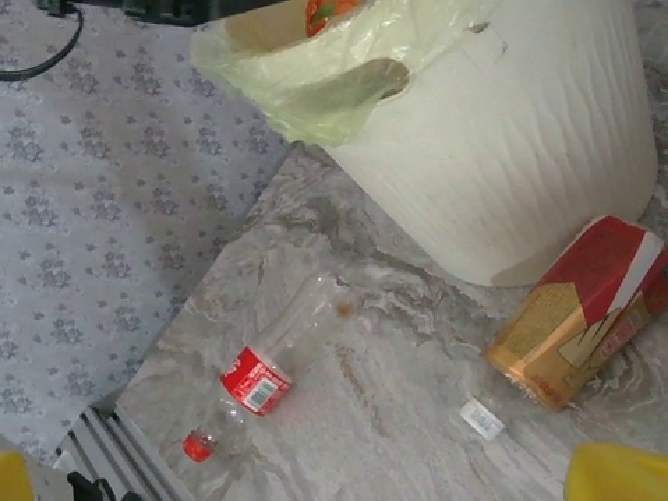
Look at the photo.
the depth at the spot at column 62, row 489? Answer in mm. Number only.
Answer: 446
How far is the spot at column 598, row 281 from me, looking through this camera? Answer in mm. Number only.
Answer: 384
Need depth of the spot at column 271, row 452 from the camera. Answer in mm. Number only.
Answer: 539
